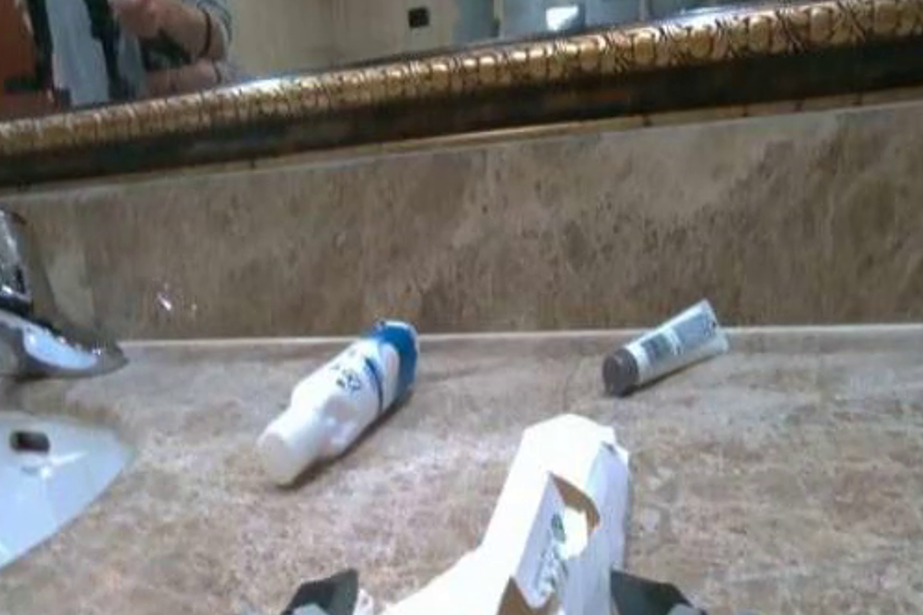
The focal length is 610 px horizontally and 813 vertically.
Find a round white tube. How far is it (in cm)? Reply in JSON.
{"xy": [338, 398], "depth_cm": 35.8}
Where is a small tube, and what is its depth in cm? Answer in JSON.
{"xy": [663, 346], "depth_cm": 41.2}
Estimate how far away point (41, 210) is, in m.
0.628
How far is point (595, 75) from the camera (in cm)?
46.0
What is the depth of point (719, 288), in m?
0.479
